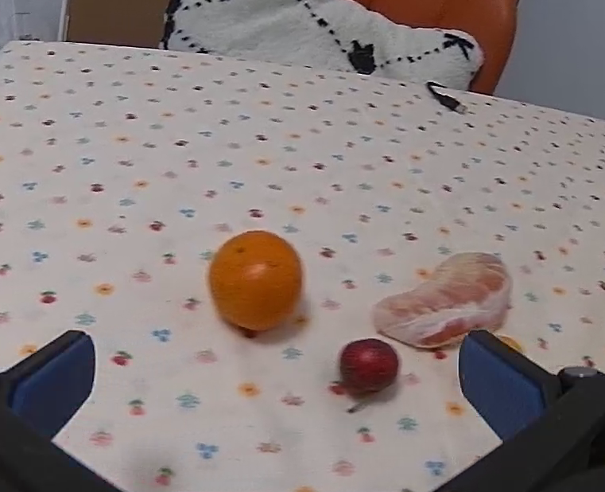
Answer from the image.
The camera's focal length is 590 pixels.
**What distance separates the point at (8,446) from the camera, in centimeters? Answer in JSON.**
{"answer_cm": 7.2}

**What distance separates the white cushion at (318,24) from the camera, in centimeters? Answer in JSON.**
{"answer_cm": 80.2}

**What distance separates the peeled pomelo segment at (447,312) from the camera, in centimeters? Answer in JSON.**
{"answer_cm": 26.5}

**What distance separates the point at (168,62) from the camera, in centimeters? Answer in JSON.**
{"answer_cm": 45.2}

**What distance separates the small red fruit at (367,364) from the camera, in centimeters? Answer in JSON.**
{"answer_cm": 22.6}

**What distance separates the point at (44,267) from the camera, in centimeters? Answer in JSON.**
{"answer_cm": 25.2}

